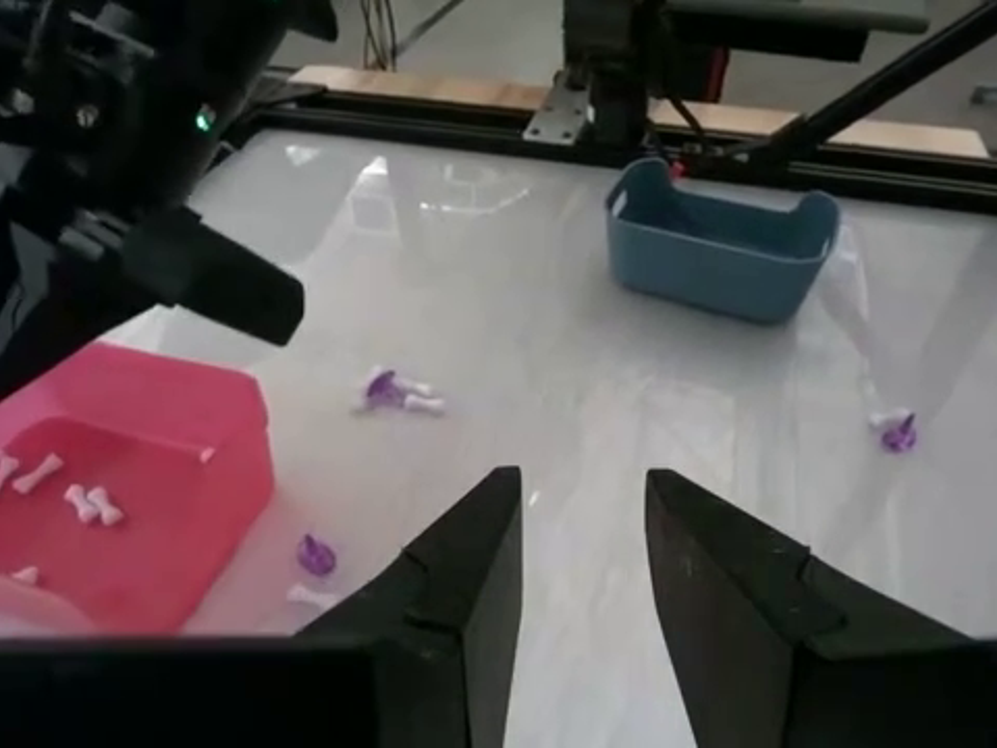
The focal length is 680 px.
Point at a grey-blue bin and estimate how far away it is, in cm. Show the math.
Location: (711, 252)
Endpoints: (607, 220), (820, 264)
Size in the image = sqrt((820 - 607)^2 + (264 - 220)^2) = 217 px
Real size: about 13.9 cm
Depth = focal length * real size / size in the image = 680 * 13.9 / 217 = 43.6 cm
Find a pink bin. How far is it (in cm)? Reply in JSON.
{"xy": [148, 418], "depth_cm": 37.4}
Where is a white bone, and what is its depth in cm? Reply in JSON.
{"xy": [50, 466], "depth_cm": 36.6}
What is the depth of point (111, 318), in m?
0.268
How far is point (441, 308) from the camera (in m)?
0.477
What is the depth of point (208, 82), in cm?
24.7
